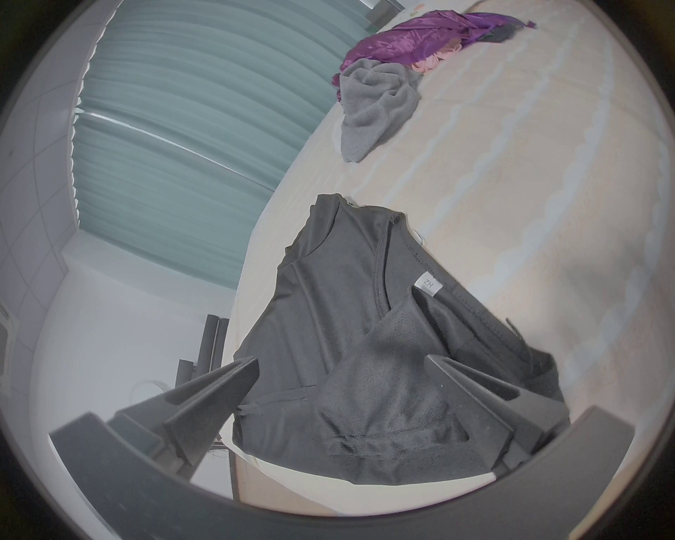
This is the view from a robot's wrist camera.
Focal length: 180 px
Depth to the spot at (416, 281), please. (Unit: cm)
14.5 cm
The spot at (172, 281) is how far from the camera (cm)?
191.6 cm
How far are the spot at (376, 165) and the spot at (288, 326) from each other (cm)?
30.2 cm
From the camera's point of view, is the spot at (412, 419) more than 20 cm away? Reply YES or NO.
NO
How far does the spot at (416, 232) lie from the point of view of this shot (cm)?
16.7 cm
